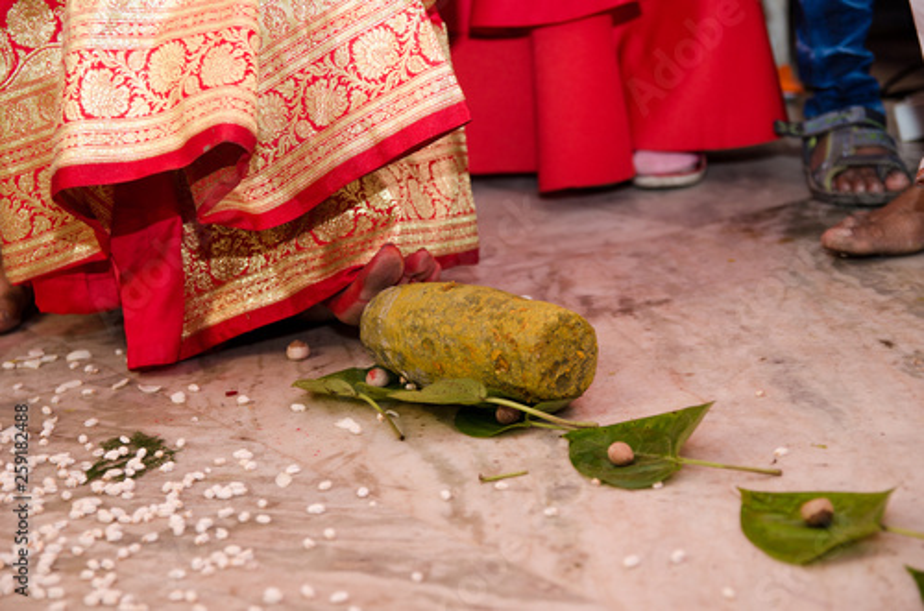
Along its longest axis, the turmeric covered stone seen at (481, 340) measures 0.195 m.
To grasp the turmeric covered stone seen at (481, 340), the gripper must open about 0.075 m.
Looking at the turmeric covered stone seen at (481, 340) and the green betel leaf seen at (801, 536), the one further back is the turmeric covered stone.
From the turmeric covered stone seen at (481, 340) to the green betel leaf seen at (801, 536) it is 0.307 m.
